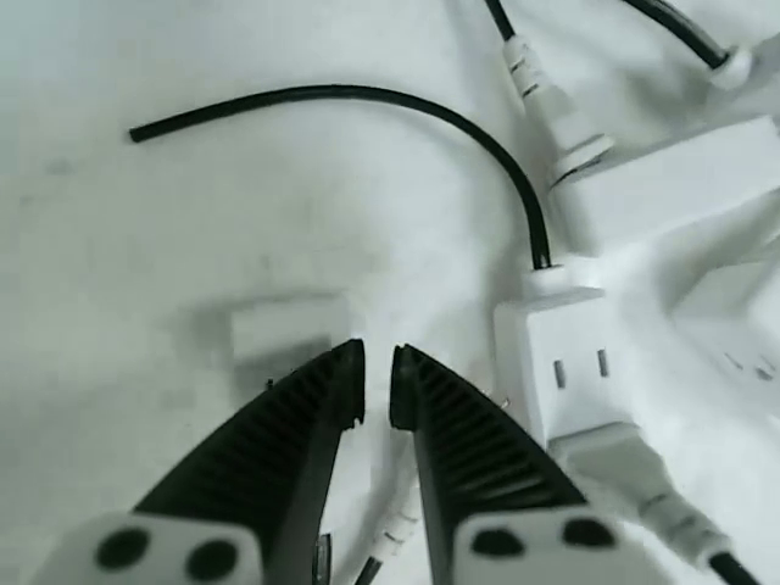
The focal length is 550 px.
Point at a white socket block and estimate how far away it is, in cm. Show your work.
Position in the image: (622, 201)
Opposite edges: (657, 145), (684, 225)
Apparent span = sqrt((684 - 657)**2 + (225 - 145)**2) = 84 px
Real span ~ 1.9 cm
Distance from the camera = focal length * real span / apparent span = 550 * 1.9 / 84 = 12.4 cm
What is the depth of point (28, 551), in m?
0.14
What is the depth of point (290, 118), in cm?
14.5
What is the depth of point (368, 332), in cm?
14.9
